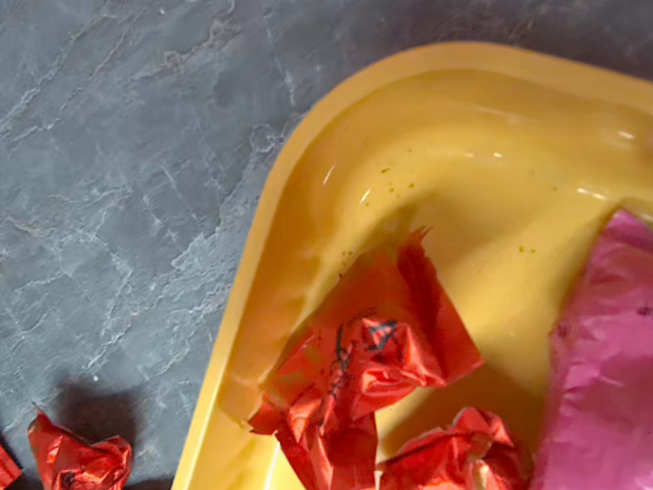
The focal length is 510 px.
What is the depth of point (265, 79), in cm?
20.2
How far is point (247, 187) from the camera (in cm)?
21.1
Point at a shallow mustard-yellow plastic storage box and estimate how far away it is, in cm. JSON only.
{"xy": [492, 144], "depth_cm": 17.4}
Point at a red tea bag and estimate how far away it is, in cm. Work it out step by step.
Position in the image: (381, 344)
Edge pixels: (291, 465), (440, 285)
Apparent size = √((440 − 291)² + (465 − 285)²) = 234 px
Real size ≈ 7.6 cm
Depth = focal length × real size ÷ apparent size = 510 × 7.6 ÷ 234 = 16.6 cm
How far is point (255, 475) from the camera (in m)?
0.223
